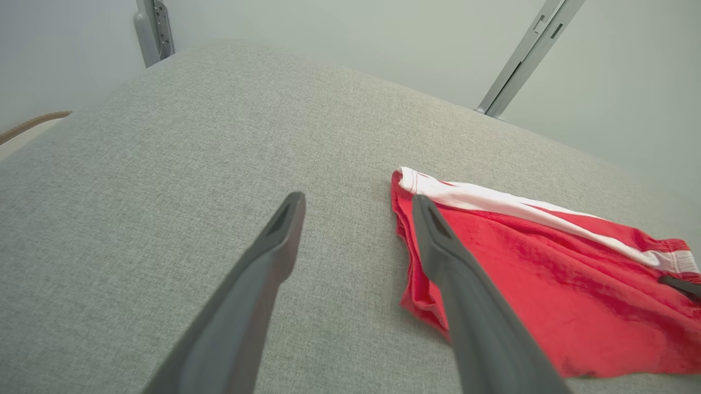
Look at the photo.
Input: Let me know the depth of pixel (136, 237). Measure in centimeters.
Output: 17.9 centimeters.
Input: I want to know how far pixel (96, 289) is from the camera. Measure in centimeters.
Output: 15.6 centimeters.
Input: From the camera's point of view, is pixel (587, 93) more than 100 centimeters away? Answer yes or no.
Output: No.
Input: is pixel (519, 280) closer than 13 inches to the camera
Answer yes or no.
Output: Yes.
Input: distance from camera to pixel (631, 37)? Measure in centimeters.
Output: 59.1 centimeters.
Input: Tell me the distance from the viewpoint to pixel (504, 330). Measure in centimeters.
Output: 5.8 centimeters.
